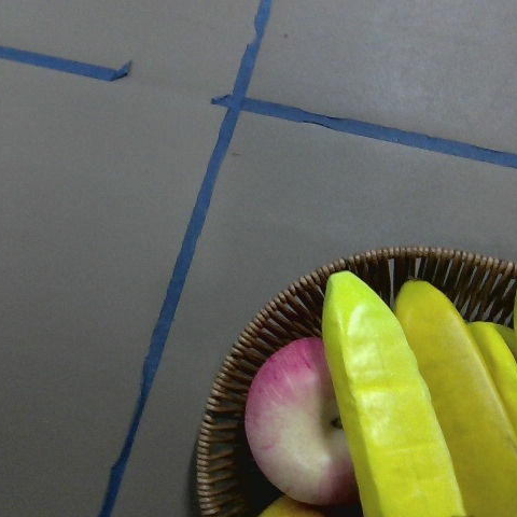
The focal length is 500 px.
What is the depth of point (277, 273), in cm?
32.0
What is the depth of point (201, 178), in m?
0.339
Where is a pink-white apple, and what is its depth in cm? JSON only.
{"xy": [295, 436], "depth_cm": 22.3}
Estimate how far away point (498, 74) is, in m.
0.329
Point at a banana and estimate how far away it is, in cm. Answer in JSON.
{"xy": [399, 449], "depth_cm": 18.8}
